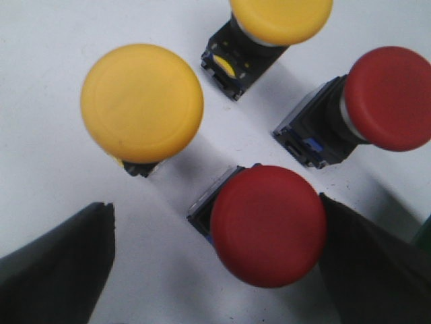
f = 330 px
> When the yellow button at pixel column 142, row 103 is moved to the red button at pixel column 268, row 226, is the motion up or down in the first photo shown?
Down
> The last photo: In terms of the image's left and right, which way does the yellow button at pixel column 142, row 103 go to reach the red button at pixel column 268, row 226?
Right
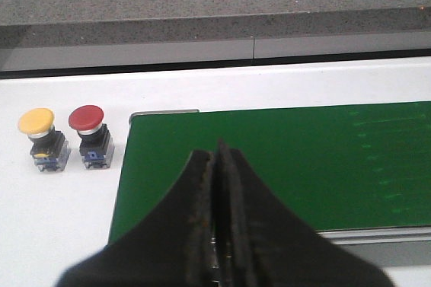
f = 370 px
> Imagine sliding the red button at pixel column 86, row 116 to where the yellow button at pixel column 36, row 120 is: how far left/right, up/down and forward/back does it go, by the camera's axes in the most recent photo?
2.1 in to the left; 0.2 in down; 0.1 in back
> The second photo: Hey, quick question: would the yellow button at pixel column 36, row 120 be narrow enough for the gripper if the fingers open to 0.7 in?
No
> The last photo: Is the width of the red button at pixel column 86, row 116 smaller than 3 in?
Yes
